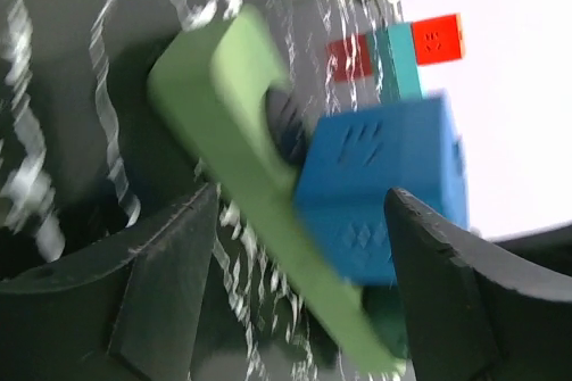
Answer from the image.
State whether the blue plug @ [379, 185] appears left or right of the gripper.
Right, as far as I can tell.
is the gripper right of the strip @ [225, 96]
yes
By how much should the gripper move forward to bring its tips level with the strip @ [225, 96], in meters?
Still 0.029m.
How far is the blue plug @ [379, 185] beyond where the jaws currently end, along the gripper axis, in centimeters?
About 1.3cm.
